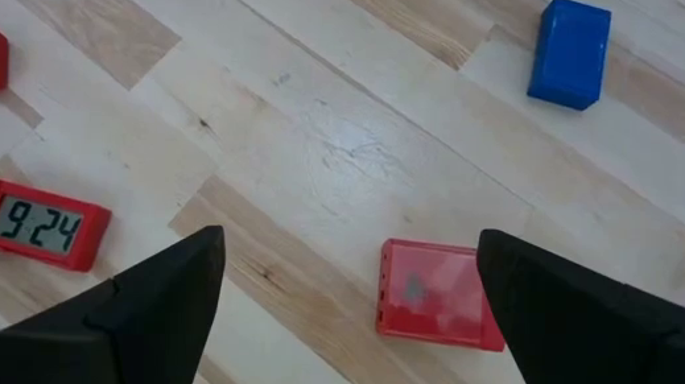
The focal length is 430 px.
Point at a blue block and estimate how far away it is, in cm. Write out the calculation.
Position in the image: (566, 79)
Endpoints: (561, 105), (580, 4)
Apparent size = √((580 - 561)² + (105 - 4)²) = 103 px
Physical size ≈ 6.2 cm
Distance = focal length × physical size / apparent size = 430 × 6.2 / 103 = 25.9 cm
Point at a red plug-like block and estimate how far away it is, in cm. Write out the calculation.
Position in the image: (434, 309)
Endpoints: (437, 342), (450, 245)
Apparent size = √((450 - 437)² + (342 - 245)²) = 98 px
Physical size ≈ 4.4 cm
Distance = focal length × physical size / apparent size = 430 × 4.4 / 98 = 19.3 cm
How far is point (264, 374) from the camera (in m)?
0.213
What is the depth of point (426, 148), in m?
0.247
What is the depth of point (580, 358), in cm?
7.2
